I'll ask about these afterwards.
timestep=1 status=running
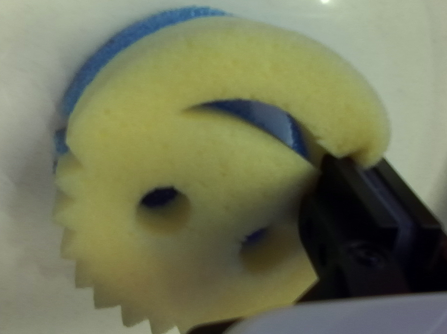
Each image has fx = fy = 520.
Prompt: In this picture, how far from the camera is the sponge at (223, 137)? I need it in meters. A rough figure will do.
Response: About 0.14 metres

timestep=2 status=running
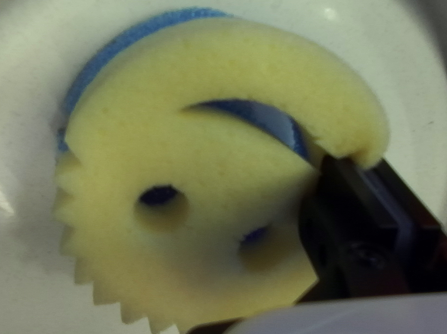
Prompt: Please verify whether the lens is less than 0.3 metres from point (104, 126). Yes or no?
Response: Yes

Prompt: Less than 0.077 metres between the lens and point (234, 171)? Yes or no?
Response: No

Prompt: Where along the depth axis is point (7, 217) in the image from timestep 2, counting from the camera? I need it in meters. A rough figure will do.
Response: About 0.17 metres

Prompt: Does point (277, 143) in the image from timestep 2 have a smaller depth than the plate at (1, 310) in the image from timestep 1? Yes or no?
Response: Yes

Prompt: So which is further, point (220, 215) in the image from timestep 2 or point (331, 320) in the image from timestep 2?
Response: Point (220, 215) in the image from timestep 2

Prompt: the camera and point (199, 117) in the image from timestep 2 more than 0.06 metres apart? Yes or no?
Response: Yes

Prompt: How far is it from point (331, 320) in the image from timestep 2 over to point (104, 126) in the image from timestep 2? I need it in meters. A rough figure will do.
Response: About 0.08 metres

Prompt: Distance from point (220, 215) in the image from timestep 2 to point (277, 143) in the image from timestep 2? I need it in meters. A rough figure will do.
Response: About 0.03 metres

